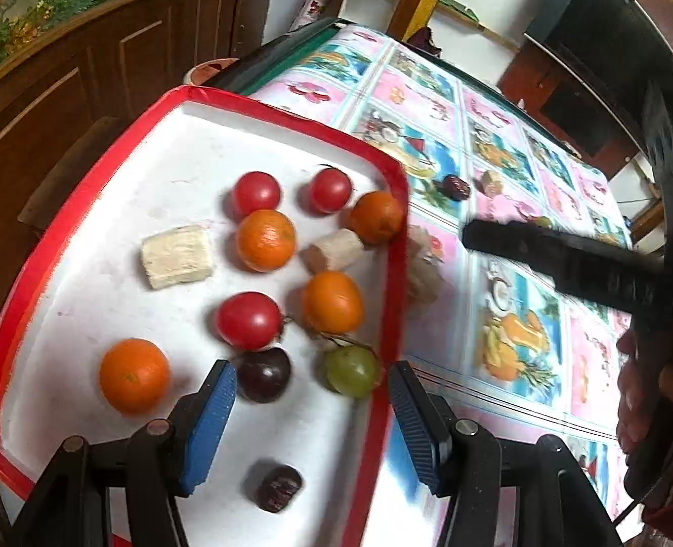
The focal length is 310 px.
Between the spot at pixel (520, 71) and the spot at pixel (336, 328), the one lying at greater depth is the spot at pixel (520, 71).
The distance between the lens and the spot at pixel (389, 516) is 134 millimeters.
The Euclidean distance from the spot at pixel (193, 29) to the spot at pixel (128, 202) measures 1250 millimeters.
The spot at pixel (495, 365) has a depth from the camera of 208 millimeters.
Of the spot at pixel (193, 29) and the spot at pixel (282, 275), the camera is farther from the spot at pixel (193, 29).
